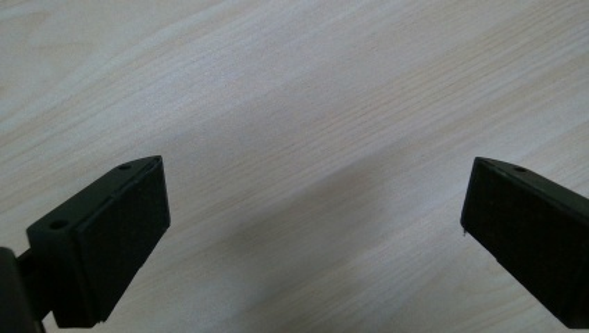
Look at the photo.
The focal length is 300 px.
Along the viewing direction, how far away is the surface at [368, 18] in millimetres? Use a full sentence.
Answer: The surface at [368, 18] is at a depth of 139 millimetres.
Along the viewing direction, how far away is the surface at [118, 120] in millimetres? Use a full sentence.
Answer: The surface at [118, 120] is at a depth of 133 millimetres.
Along the viewing direction, how far away is the surface at [546, 33] in millimetres? Use a full sentence.
Answer: The surface at [546, 33] is at a depth of 139 millimetres.
